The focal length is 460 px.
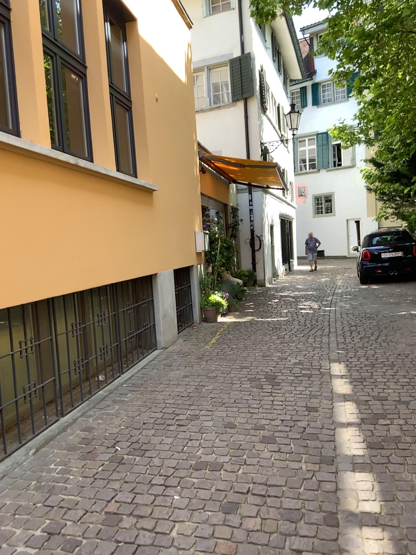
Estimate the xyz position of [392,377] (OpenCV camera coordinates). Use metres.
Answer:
(1.69, 0.94, 4.27)

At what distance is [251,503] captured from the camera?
2.41 meters

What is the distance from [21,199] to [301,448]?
2470 mm

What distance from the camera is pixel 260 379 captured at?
4438 mm

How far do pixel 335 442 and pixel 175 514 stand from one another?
1.24 meters

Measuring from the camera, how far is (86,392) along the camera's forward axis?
4.14 meters

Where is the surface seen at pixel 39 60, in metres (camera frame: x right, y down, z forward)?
(-1.24, -1.57, 3.37)

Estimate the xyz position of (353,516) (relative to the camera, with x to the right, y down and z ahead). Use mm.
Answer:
(711, 1183, 2275)

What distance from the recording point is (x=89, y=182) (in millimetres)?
4082

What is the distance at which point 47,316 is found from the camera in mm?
3471

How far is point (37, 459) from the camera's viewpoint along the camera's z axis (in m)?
2.95

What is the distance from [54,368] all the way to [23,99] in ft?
6.59

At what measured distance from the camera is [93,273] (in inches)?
160

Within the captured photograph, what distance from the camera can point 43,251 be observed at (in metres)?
3.30

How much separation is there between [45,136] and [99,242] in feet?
3.63

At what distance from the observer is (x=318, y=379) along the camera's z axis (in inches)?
171

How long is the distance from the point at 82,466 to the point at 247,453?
104 centimetres

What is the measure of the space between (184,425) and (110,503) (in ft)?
3.41
